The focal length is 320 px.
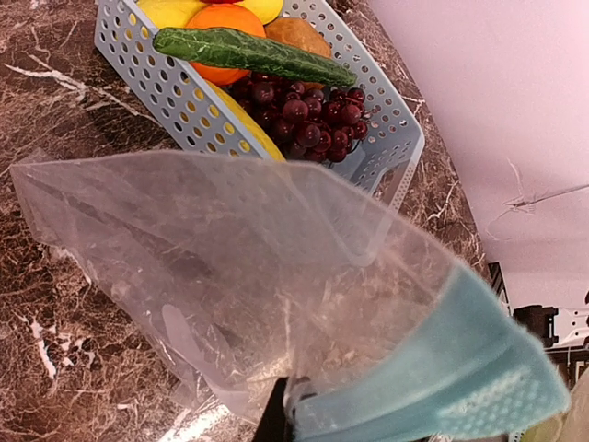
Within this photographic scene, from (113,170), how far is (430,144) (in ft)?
1.673

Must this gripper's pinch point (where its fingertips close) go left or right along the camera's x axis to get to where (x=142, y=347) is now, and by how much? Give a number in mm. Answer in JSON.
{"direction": "left", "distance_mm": 102}

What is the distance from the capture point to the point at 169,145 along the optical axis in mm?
238

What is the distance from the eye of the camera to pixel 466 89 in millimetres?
550

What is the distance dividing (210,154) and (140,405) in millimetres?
188

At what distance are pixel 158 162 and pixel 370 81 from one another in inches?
9.25

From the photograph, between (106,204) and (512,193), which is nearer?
(106,204)

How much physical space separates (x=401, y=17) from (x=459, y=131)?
0.288m

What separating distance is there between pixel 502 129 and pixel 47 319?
748 millimetres

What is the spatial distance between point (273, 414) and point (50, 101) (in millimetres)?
252

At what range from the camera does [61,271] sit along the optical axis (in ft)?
0.558

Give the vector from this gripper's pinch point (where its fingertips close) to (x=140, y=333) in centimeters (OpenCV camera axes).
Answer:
(-10.3, 2.3, 10.1)

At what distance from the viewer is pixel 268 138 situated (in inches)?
9.33

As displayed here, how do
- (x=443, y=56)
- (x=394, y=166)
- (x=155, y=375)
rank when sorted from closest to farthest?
(x=155, y=375) → (x=394, y=166) → (x=443, y=56)

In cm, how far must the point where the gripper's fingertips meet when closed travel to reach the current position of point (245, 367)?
14.5

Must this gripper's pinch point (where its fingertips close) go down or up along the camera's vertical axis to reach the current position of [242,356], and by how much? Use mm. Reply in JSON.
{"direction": "down", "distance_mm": 47}

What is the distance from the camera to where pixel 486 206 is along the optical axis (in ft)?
2.007

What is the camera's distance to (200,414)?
0.659 ft

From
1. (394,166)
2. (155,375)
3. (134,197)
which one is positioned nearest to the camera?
(155,375)

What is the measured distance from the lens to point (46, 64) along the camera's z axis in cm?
18.1

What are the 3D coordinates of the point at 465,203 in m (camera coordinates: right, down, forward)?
(0.359, -0.039, 0.566)

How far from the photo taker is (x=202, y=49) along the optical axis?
0.156 meters

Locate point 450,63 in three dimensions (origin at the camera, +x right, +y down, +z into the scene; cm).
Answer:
(34.8, -33.6, 55.1)

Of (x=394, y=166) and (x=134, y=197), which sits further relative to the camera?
(x=394, y=166)

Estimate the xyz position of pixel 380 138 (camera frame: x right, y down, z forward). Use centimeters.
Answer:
(11.1, -9.9, 35.4)

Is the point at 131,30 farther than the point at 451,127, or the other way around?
the point at 451,127

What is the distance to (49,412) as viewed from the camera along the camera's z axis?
0.457 feet
